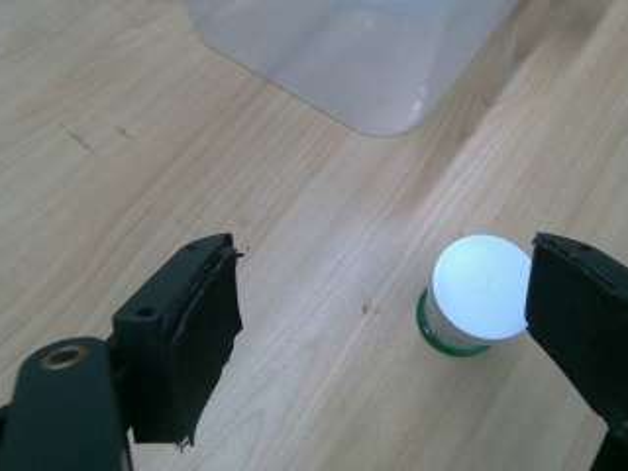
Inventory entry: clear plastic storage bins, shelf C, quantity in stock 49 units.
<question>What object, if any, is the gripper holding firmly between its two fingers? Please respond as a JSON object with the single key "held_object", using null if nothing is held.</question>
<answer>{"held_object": null}</answer>
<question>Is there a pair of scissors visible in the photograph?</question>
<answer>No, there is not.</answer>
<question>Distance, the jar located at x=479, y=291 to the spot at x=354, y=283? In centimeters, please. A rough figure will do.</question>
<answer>7cm</answer>
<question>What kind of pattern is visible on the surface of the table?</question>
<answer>A wood grain pattern</answer>
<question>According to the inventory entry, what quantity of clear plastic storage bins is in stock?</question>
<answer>49 units</answer>
